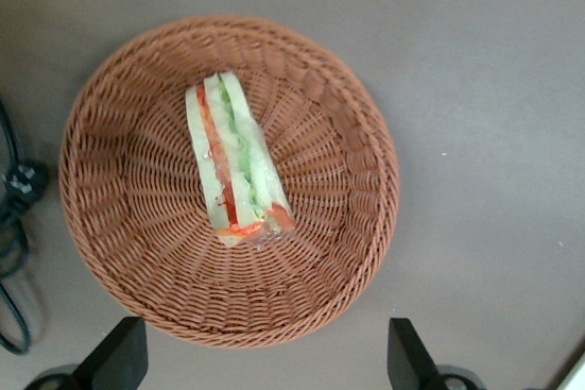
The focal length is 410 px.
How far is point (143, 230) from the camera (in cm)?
40.9
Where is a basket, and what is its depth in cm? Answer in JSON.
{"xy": [319, 283], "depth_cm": 39.5}
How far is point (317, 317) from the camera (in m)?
0.376
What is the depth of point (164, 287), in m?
0.404
